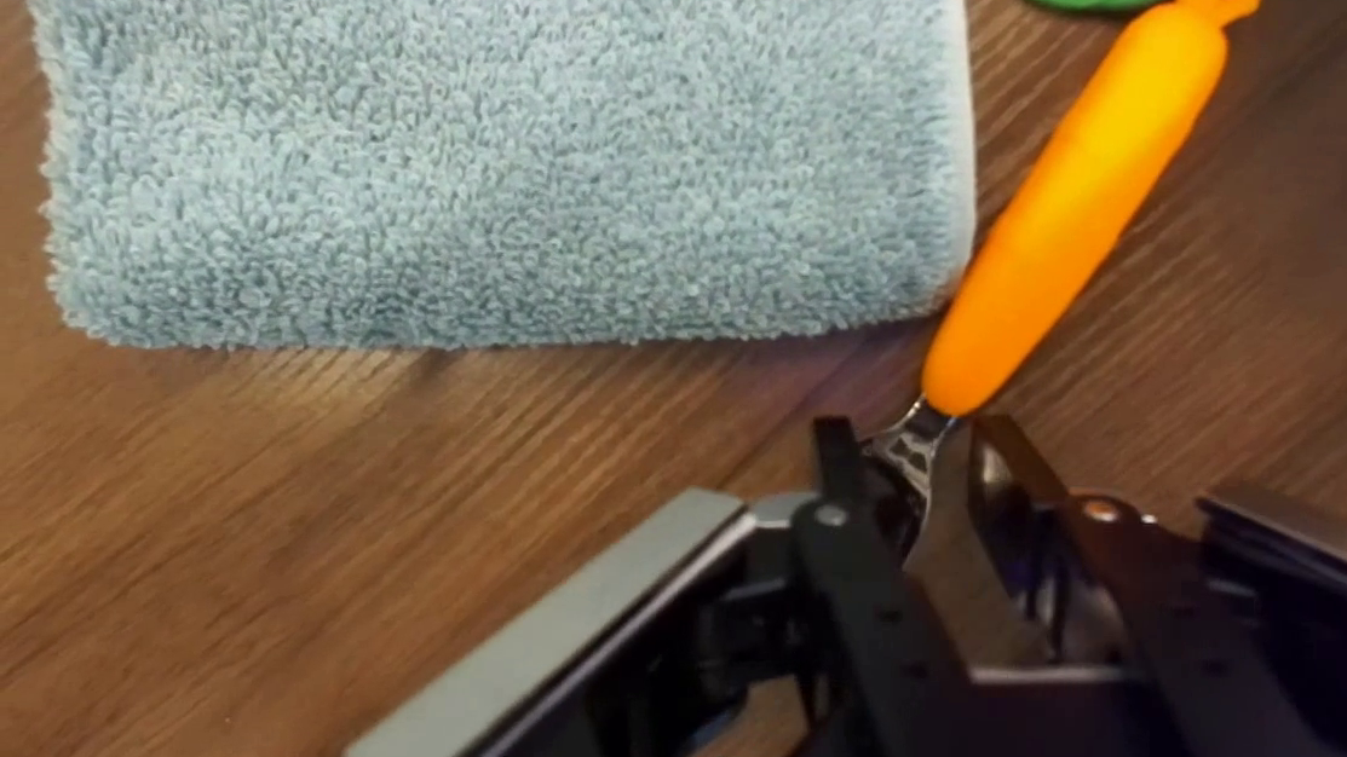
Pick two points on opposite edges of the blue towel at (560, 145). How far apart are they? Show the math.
True size ≈ 16.7 cm
Endpoints: (47, 145), (972, 145)
Apparent size = 972 − 47 = 925 px
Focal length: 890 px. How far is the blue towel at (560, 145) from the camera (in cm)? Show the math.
Depth = focal length × true size ÷ apparent size = 890 × 16.7 ÷ 925 = 16.1 cm
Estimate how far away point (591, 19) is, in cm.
16.5
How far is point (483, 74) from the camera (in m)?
0.163
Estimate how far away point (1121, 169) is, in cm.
16.9
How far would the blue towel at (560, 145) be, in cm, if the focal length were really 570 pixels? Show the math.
Depth = focal length × true size ÷ apparent size = 570 × 16.7 ÷ 925 = 10.3 cm
